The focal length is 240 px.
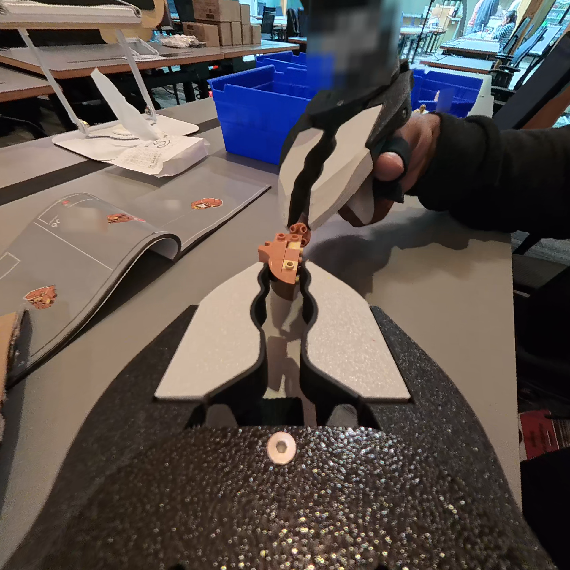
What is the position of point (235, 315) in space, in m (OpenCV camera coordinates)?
(-0.018, 0.011, 0.089)

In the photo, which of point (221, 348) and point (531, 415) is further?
point (531, 415)

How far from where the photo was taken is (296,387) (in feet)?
0.578

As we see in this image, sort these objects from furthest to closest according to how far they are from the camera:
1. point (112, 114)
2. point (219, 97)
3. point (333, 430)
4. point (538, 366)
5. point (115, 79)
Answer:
point (112, 114), point (115, 79), point (219, 97), point (538, 366), point (333, 430)

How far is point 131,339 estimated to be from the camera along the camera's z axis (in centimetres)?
19.3

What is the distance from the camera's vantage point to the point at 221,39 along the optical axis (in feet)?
6.842

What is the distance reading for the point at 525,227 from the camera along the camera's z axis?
0.300 meters

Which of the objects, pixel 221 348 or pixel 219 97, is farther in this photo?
pixel 219 97

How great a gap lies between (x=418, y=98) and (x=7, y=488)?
1.019 meters

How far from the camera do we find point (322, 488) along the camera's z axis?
44mm

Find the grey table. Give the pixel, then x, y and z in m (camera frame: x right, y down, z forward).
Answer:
(416, 308), at (0.126, 0.023, 0.229)

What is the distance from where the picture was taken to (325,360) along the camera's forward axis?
72 mm

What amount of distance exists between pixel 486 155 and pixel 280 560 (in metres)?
0.345

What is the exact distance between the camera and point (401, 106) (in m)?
0.144

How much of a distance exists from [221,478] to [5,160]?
0.589 metres

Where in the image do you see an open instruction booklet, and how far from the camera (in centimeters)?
(123,246), 21.2 centimeters

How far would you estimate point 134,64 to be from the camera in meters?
0.459

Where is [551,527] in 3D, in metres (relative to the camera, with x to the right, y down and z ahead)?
(0.187, 0.170, 0.168)

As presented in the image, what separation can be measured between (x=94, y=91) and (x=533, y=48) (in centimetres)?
559.3
